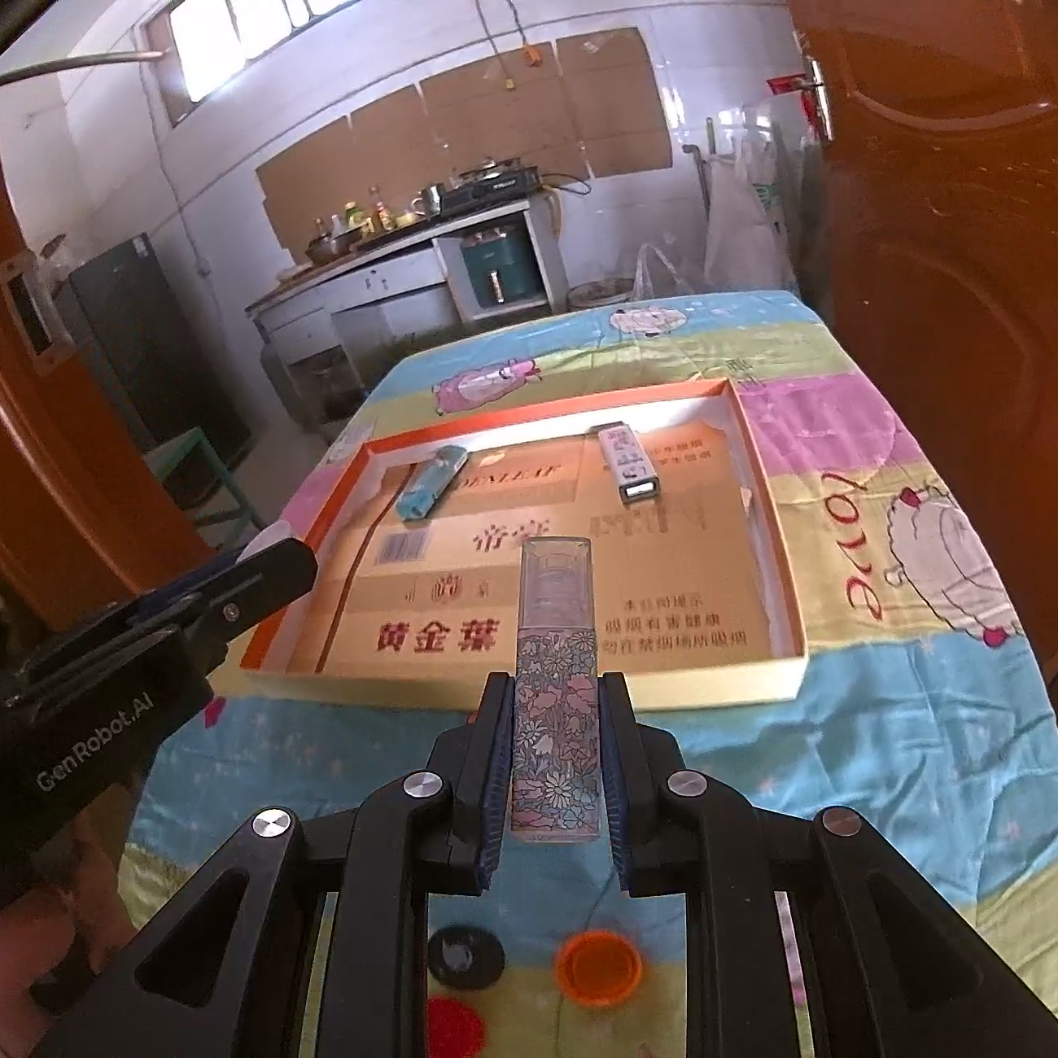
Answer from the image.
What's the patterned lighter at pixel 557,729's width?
1.9cm
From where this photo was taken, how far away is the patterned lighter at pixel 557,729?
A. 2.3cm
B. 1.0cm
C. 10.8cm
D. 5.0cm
C
